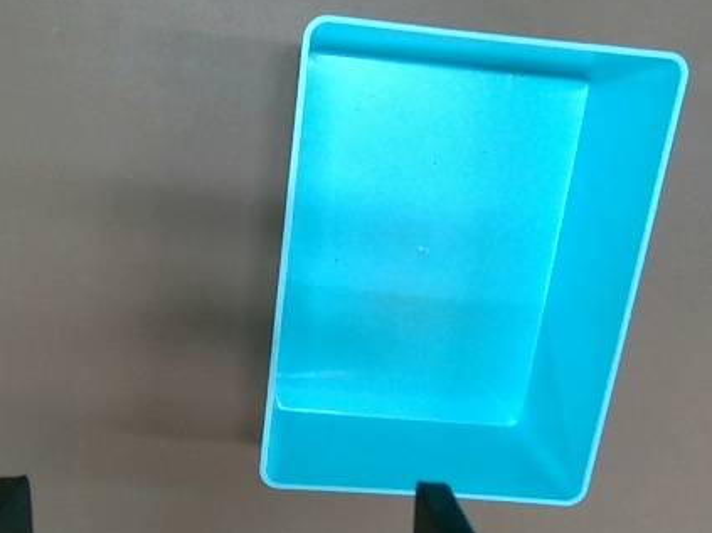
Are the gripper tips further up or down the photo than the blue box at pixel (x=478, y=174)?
The gripper tips are further down in the photo.

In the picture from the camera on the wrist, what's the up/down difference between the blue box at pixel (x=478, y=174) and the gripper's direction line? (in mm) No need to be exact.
88 millimetres up in the tool frame.

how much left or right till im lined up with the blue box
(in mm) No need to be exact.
Looks like 178 millimetres right.

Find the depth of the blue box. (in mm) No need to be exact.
The blue box sits about 515 millimetres away.

